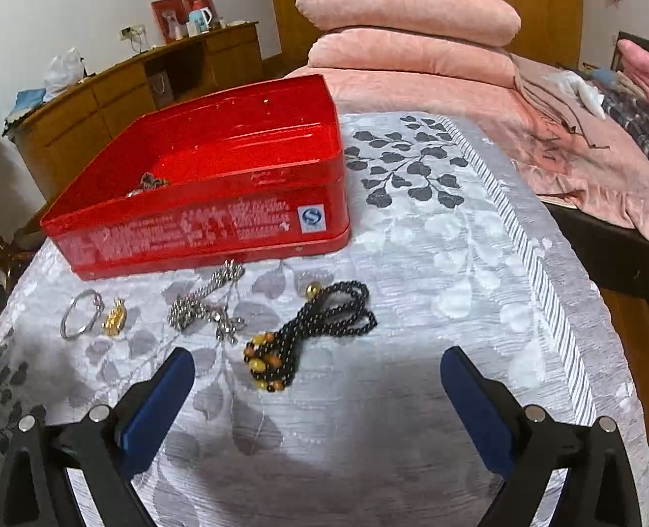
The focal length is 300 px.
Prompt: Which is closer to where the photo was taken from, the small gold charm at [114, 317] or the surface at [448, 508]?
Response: Closer: the surface at [448, 508]

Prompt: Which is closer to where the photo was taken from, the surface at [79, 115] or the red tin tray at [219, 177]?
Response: Closer: the red tin tray at [219, 177]

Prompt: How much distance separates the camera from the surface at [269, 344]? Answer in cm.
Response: 14.2 centimetres or so.

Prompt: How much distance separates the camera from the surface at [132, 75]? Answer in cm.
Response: Somewhere near 121.3 centimetres.

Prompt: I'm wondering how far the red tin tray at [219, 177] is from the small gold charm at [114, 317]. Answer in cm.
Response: Just about 12.6 centimetres.

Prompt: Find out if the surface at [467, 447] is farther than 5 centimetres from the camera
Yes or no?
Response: yes

